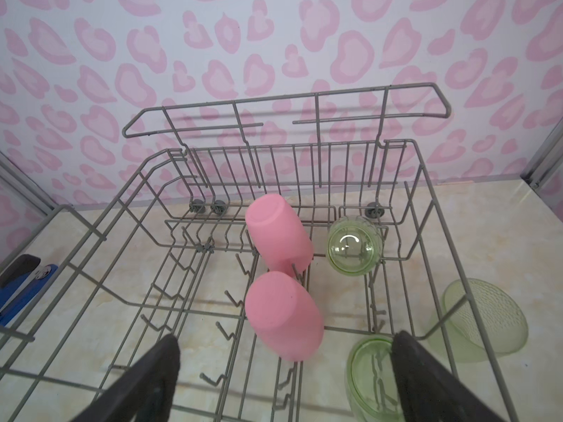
nearest to cam (the spot at (256, 26)|the spot at (102, 151)):
The spot at (256, 26)
depth at the spot at (335, 63):
40cm
the spot at (482, 373) camera range:
30cm
the spot at (303, 54) depth estimate:
39cm
distance between the spot at (518, 273) and the spot at (482, 373):
17cm
depth at the spot at (518, 273):
37cm
line length the spot at (102, 151) to the spot at (303, 54):
48cm
